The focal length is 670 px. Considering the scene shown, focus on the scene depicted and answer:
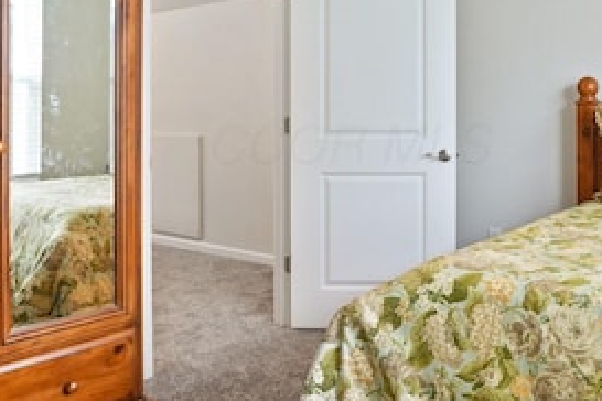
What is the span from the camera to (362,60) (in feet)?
11.1

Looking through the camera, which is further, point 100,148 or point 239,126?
point 239,126

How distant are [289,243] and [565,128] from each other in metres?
1.59

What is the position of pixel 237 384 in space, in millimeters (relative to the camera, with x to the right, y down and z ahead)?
(-246, 730, 2818)

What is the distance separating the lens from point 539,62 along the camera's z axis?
3536 millimetres

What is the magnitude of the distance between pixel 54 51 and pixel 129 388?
42.8 inches

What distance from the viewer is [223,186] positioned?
17.1 ft

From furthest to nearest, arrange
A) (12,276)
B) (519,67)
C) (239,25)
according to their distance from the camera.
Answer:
(239,25) → (519,67) → (12,276)

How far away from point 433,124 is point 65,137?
1.89 metres

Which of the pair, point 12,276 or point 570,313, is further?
point 12,276

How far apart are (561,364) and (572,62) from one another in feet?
7.97

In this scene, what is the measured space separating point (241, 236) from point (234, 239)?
0.26ft

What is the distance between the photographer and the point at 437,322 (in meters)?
1.62

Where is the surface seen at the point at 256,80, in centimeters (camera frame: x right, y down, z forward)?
(-31, -88, 486)

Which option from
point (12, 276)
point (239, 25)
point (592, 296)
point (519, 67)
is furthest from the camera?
point (239, 25)

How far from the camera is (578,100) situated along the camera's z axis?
3.36m

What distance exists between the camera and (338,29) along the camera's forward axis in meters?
3.36

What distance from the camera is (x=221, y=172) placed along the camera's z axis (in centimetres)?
522

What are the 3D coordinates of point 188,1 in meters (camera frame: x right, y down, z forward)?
(-0.87, -1.58, 5.27)

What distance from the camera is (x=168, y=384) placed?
9.29 ft

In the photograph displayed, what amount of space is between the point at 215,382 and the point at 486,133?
6.64ft

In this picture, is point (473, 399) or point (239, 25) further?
point (239, 25)

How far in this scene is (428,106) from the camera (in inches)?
132
